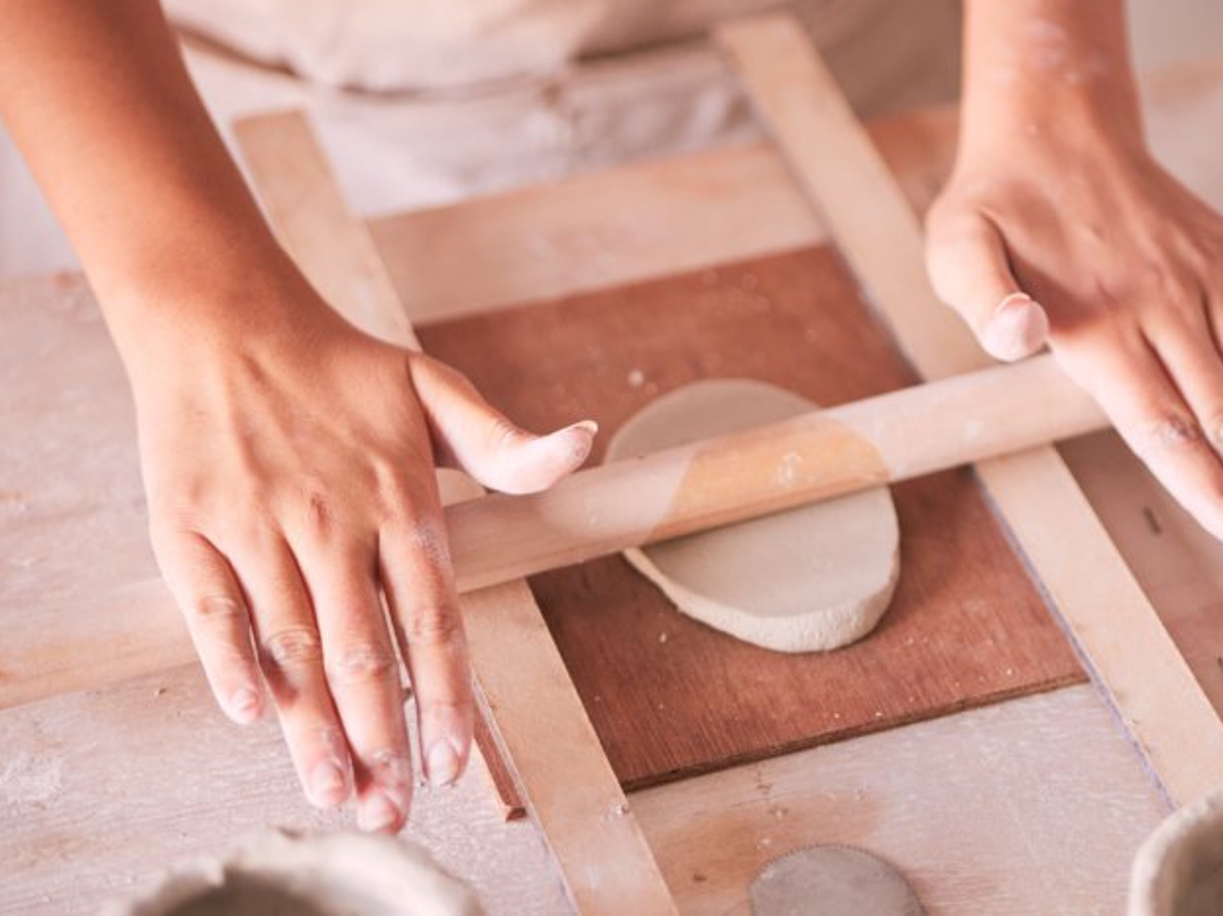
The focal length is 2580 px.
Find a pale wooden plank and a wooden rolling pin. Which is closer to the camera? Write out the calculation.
Pale wooden plank: pixel (946, 352), depth ≈ 84.7 cm
Wooden rolling pin: pixel (673, 494), depth ≈ 76.5 cm
Comparison: 76.5 < 84.7
Closer: wooden rolling pin
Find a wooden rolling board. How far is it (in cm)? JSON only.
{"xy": [685, 661], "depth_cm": 75.6}
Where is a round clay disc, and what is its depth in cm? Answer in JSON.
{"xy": [773, 551], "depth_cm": 77.9}
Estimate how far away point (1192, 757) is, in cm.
72.3
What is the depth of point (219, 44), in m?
0.994
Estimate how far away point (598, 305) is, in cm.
86.3
